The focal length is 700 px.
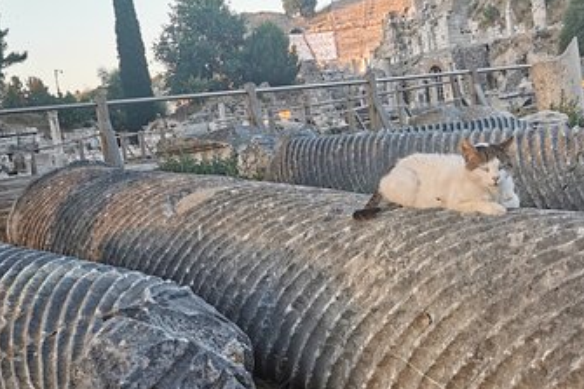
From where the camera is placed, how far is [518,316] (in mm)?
2017

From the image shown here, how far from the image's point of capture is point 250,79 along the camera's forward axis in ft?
141

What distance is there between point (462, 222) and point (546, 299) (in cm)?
67

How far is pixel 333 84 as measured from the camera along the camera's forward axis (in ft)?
35.5

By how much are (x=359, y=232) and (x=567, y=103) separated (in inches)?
495

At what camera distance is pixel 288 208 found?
3420 mm

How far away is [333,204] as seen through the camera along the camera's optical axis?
130 inches

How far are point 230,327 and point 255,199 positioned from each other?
48.7 inches

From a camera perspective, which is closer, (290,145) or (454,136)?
(454,136)

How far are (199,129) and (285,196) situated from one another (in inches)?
841

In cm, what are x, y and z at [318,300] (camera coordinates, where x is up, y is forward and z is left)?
(-42, 276, -11)

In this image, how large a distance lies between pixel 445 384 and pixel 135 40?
3780 cm

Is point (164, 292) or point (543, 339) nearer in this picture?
point (543, 339)

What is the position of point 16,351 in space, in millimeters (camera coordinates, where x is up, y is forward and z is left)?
(-547, 2592, 940)

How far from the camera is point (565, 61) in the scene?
15.6 m

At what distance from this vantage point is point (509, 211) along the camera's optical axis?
2.59 m

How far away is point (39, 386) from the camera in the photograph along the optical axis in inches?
96.0

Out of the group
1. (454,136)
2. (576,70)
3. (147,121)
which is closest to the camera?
(454,136)

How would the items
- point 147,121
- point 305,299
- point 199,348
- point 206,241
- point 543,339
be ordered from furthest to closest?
point 147,121 → point 206,241 → point 305,299 → point 199,348 → point 543,339

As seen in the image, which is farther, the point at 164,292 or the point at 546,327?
the point at 164,292

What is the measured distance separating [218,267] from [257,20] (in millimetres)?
75319

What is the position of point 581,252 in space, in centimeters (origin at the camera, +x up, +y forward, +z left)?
(-18, 204, -88)

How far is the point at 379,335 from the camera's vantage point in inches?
95.8
